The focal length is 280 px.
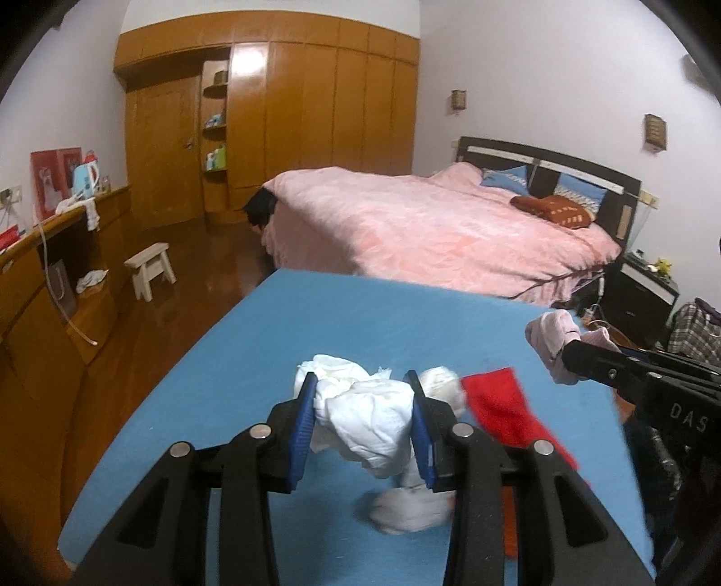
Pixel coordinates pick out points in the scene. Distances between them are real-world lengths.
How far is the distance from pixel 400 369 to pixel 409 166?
3586 millimetres

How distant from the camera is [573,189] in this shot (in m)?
1.45

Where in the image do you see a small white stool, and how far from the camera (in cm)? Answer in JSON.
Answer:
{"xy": [151, 268], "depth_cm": 131.2}

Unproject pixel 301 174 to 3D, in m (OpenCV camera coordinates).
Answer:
(-0.349, -0.781, 1.469)

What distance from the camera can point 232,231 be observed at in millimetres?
2406

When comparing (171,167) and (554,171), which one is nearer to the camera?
(554,171)

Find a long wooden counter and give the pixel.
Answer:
[24,300]

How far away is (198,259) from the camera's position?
71.59 inches

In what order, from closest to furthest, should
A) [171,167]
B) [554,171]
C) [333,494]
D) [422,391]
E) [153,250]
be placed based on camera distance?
[422,391]
[333,494]
[153,250]
[554,171]
[171,167]

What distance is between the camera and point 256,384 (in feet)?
0.90

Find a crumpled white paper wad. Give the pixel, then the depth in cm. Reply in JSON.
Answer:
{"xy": [365, 415], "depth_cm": 9.2}

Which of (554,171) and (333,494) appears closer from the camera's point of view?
(333,494)

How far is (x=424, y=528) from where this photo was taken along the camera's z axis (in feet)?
0.46

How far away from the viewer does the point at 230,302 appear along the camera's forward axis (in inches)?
52.90

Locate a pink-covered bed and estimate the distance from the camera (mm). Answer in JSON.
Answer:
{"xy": [442, 226], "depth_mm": 693}

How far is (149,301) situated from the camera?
128.6 cm

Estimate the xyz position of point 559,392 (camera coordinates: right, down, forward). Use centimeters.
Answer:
(24.9, 10.7, 26.9)

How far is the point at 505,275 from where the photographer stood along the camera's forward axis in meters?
0.69

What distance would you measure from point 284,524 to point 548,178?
250.6cm

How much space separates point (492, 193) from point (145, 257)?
7.584 ft

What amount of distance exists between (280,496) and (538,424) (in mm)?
258

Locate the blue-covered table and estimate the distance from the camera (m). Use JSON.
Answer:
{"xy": [361, 316], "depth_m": 0.395}
